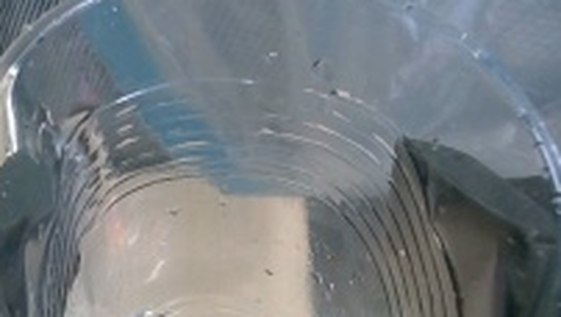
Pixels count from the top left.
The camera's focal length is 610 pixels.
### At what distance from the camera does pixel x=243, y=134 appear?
0.153 meters

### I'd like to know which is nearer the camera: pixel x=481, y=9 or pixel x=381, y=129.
pixel x=381, y=129

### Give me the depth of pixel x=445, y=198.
0.112 meters

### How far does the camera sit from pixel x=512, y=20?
0.162 meters

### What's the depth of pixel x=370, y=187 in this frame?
0.142 meters

